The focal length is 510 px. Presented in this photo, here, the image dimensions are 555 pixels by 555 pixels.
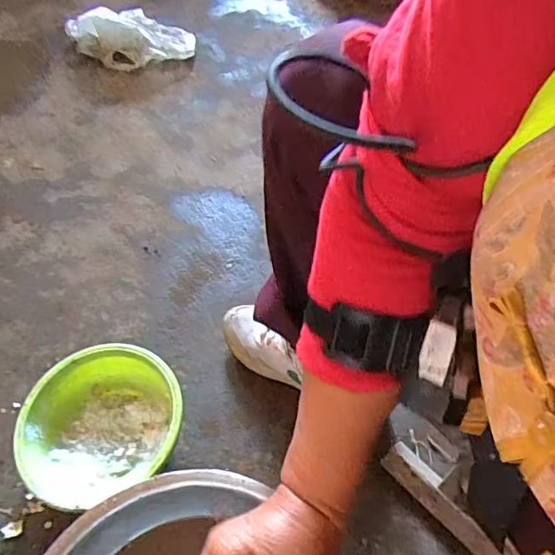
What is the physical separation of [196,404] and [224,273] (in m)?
0.211

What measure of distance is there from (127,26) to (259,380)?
78.5cm

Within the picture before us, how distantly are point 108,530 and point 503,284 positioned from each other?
0.511m

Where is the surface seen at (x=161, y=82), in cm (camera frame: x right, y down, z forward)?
(-23.7, -40.0, 103.8)

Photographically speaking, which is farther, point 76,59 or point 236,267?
point 76,59

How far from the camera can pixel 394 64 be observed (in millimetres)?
227

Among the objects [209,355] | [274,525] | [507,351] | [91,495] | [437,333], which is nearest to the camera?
[507,351]

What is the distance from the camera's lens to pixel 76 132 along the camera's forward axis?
965 millimetres

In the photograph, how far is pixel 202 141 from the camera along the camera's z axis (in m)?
0.963

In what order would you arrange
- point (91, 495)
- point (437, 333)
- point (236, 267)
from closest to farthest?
point (437, 333) < point (91, 495) < point (236, 267)

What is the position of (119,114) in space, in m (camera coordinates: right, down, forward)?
(-0.309, -0.320, 0.994)

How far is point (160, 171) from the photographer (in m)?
0.912

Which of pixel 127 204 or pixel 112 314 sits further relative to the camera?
pixel 127 204

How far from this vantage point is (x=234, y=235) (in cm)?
83.6

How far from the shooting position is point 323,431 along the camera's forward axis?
1.081 ft

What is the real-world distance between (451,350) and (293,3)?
1186 millimetres

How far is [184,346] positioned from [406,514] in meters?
0.362

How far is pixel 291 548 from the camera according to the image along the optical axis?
302mm

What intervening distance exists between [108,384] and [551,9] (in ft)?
2.137

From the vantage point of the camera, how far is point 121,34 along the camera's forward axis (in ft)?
3.388

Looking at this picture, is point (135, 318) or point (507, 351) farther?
point (135, 318)

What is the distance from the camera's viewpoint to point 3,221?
2.823 feet

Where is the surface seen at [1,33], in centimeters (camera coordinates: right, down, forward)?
(-61.6, -54.6, 113.9)
